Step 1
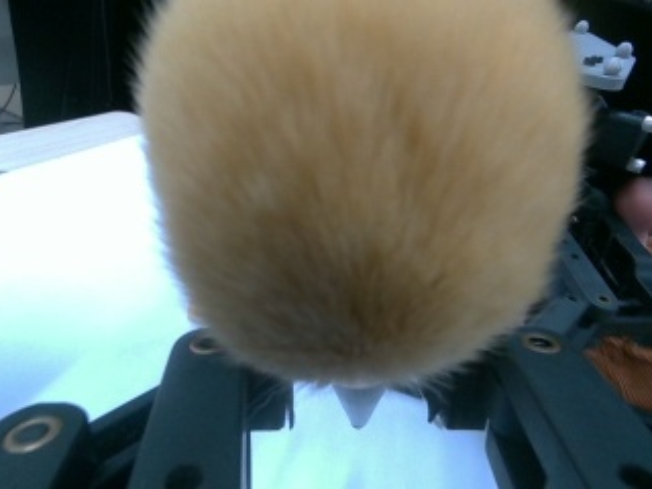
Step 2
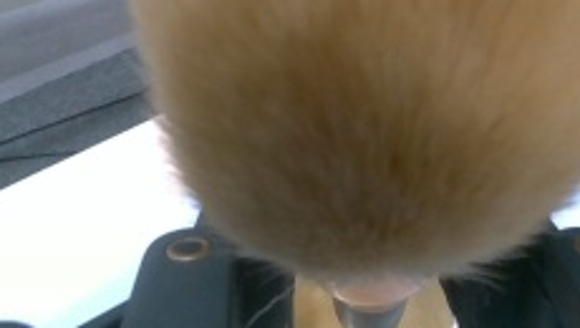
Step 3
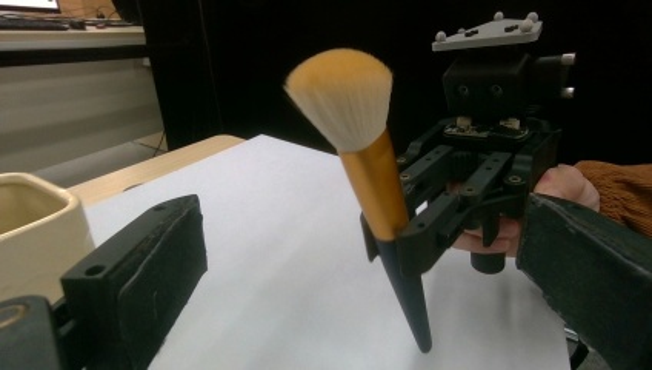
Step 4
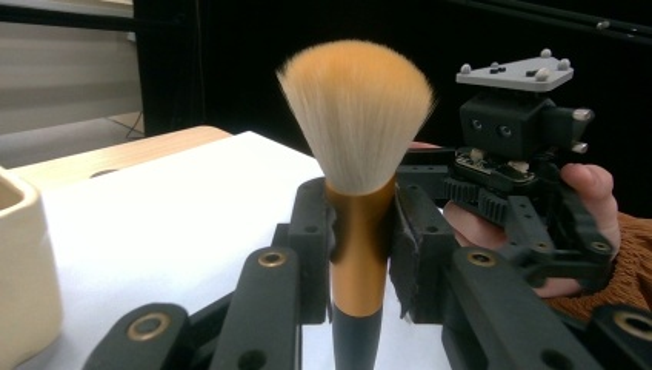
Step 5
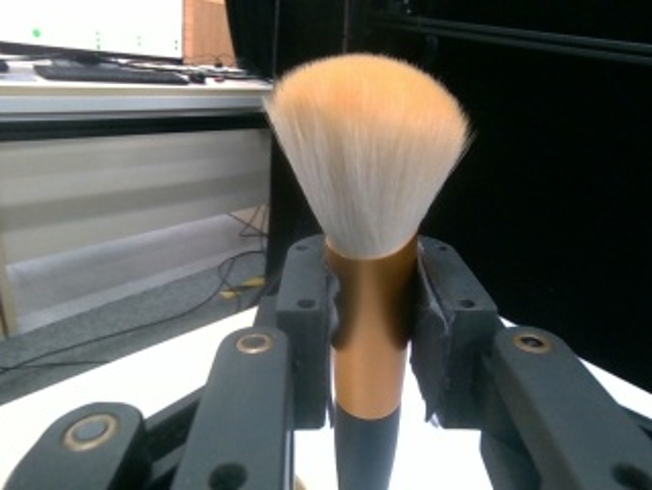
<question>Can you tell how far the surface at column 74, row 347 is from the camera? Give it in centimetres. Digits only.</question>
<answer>134.9</answer>
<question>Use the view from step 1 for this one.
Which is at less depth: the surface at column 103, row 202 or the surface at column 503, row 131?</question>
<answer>surface at column 503, row 131</answer>
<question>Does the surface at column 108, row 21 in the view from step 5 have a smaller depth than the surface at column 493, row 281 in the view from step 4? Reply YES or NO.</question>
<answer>NO</answer>
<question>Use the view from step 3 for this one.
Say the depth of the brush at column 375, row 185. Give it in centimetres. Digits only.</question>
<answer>12.4</answer>
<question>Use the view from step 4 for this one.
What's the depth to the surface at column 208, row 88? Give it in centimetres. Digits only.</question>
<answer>139.7</answer>
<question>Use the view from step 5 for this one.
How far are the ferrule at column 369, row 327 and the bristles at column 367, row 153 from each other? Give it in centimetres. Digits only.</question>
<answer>3.9</answer>
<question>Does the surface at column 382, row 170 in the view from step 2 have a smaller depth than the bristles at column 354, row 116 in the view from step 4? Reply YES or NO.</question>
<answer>YES</answer>
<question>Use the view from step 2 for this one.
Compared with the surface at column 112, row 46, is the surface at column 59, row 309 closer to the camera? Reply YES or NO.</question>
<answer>YES</answer>
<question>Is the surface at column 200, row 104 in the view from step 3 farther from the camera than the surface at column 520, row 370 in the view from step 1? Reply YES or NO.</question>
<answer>YES</answer>
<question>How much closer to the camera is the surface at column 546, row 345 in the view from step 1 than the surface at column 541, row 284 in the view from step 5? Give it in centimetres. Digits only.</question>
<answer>108.8</answer>
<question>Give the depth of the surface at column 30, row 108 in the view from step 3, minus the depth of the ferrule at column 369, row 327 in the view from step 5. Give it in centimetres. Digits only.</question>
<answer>111.0</answer>
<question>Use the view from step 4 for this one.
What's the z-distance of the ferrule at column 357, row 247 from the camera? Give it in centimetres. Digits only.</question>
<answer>9.3</answer>
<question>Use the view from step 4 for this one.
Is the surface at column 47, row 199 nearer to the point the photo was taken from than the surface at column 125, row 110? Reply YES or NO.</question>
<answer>YES</answer>
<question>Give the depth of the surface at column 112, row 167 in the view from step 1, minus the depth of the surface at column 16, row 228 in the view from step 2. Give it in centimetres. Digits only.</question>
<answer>9.1</answer>
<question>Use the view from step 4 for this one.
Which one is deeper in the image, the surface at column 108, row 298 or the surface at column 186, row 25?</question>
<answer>surface at column 186, row 25</answer>
